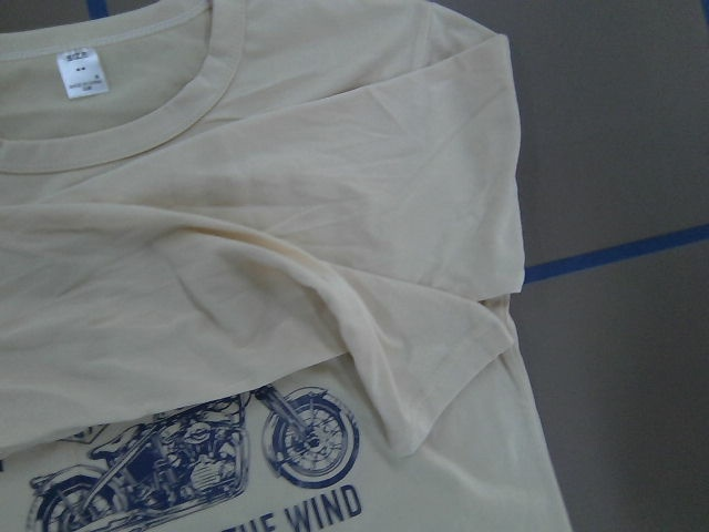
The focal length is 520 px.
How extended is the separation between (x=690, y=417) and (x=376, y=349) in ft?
0.694

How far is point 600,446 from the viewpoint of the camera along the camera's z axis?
0.315 metres

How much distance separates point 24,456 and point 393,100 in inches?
10.91

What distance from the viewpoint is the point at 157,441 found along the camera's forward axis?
26.9 centimetres

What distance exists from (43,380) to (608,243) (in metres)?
0.336

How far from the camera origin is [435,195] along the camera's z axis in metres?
0.310

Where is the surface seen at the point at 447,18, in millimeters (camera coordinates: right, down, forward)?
(57, -156, 321)

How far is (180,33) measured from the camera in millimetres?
291

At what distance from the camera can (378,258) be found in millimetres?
300

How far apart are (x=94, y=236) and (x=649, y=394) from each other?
13.47 inches

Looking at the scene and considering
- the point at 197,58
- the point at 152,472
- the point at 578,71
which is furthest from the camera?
the point at 578,71

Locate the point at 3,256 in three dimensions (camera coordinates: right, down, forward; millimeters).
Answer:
(-181, -6, 265)

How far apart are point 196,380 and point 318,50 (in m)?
0.201

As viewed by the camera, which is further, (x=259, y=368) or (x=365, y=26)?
(x=365, y=26)

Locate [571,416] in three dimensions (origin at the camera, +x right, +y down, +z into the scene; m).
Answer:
(0.131, 0.090, 0.314)

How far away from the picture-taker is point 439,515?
0.292m

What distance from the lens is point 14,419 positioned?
258mm

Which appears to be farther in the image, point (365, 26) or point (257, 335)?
point (365, 26)

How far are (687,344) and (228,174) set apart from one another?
30.7 cm

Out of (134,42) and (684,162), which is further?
(684,162)

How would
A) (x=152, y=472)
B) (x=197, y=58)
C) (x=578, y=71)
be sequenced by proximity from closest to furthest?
(x=152, y=472)
(x=197, y=58)
(x=578, y=71)

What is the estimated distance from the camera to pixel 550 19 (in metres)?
0.335

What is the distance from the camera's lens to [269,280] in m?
0.288
